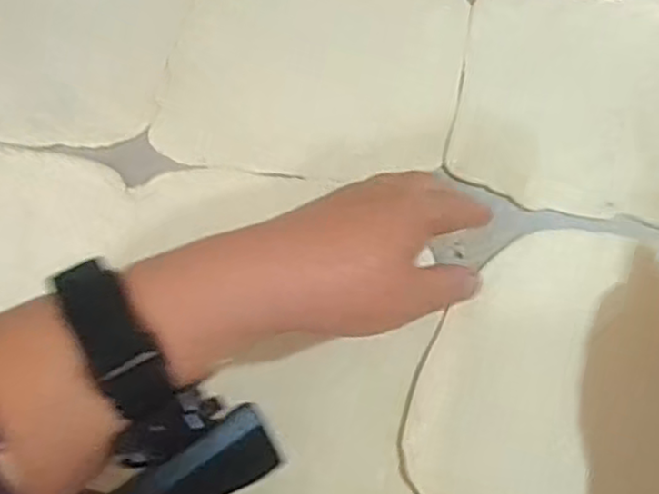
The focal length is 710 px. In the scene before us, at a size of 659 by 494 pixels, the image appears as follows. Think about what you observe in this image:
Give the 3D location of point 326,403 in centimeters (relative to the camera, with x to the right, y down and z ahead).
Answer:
(-0.1, 8.6, 38.4)

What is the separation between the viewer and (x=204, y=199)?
0.432 m

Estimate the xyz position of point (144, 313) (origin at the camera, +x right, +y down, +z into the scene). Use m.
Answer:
(-0.069, 0.025, 0.262)

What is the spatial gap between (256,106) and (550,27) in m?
0.208

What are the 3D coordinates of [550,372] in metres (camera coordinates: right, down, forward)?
(0.124, 0.071, 0.396)

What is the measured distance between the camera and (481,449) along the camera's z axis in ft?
1.243

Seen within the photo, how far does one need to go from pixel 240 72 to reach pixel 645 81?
268 millimetres

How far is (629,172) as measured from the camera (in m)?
0.441

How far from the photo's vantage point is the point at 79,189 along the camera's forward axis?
1.422 feet

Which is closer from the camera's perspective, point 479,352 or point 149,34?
point 479,352

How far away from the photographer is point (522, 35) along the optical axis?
48.5 cm

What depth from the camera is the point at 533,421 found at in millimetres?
385

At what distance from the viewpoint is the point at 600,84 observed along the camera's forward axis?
1.542ft

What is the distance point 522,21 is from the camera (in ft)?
1.603

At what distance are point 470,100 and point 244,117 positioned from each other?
148 millimetres

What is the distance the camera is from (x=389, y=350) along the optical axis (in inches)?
15.48

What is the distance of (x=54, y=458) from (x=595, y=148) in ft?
1.175

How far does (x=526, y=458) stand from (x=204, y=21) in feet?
1.128

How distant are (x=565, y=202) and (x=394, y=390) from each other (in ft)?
0.523

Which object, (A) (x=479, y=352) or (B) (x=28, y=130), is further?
(B) (x=28, y=130)
